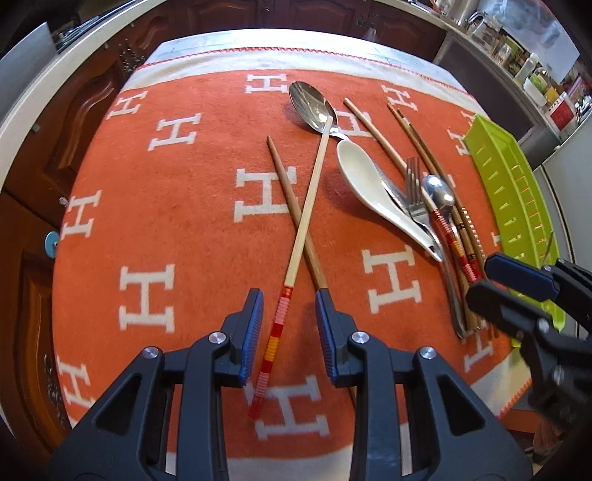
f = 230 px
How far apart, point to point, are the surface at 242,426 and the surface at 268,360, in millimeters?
Somewhere around 53 millimeters.
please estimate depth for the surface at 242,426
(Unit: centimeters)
About 10.3 centimeters.
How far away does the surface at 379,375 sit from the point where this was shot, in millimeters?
About 58 millimeters.
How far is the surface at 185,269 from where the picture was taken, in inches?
Estimated at 5.5 inches.
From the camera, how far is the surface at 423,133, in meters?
About 0.219 meters from the camera.
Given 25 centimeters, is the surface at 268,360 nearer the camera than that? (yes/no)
Yes.
